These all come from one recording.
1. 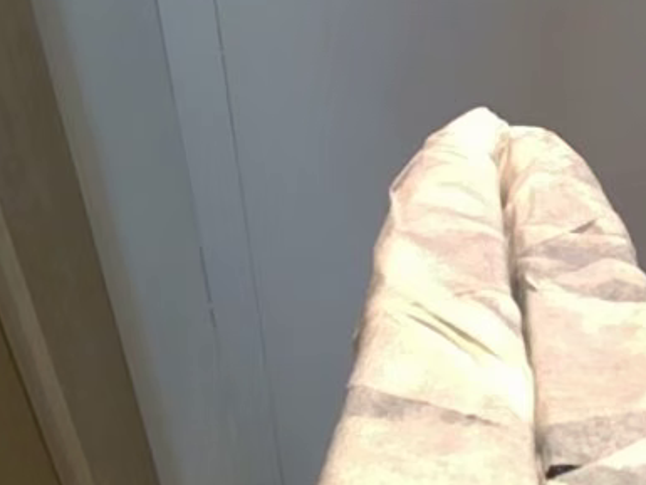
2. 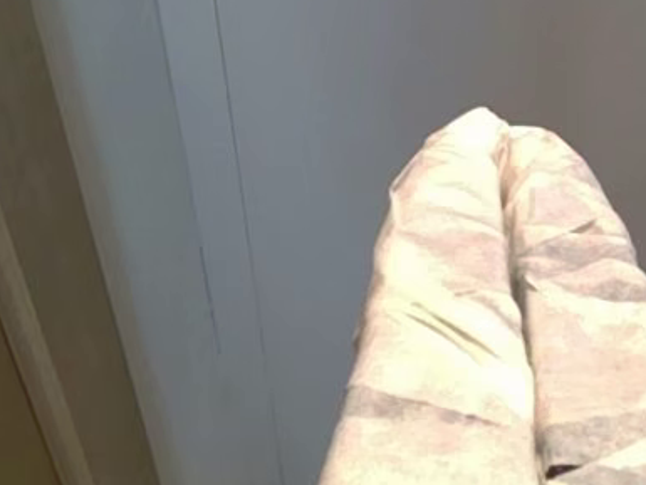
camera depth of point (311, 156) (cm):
84
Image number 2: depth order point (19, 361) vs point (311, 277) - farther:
point (311, 277)
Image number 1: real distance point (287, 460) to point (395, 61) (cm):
56
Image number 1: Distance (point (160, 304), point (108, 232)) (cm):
13
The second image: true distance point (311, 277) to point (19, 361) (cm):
26
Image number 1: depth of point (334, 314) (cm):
95
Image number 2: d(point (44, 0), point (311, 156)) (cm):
24
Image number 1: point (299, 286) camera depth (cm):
95
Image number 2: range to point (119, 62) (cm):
78
